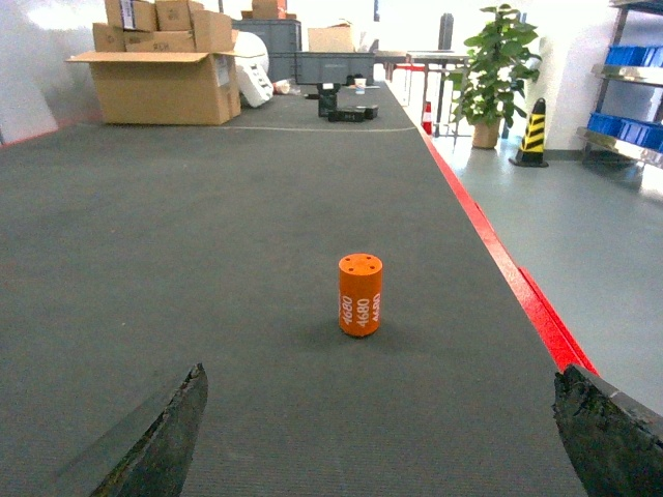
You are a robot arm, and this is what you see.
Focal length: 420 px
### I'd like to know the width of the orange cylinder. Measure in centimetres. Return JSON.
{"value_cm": 4.3}

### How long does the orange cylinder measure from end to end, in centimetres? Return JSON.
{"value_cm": 8.8}

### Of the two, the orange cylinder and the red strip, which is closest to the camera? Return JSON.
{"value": "orange cylinder"}

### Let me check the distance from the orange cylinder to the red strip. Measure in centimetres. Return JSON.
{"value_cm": 23.5}

